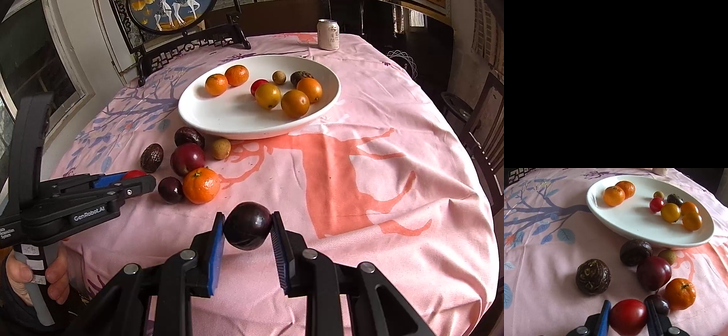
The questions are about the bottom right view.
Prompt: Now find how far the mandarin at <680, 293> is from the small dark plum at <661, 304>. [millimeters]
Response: ~27 millimetres.

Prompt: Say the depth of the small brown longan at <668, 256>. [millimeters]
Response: ~177 millimetres.

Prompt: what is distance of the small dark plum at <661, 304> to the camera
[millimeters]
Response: ~135 millimetres.

